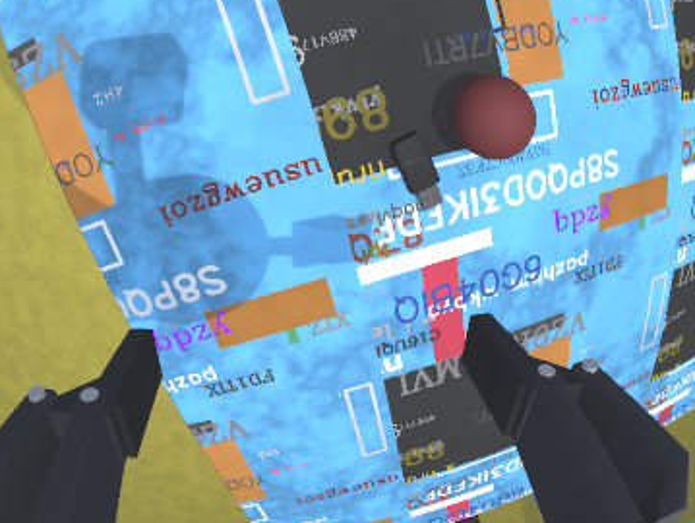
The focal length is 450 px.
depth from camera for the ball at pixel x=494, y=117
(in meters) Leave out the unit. 0.191
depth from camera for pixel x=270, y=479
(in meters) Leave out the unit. 0.323
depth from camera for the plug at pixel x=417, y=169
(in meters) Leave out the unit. 0.230
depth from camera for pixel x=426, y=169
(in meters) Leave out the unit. 0.231
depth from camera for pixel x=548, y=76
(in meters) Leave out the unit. 0.229
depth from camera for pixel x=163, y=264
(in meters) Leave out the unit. 0.234
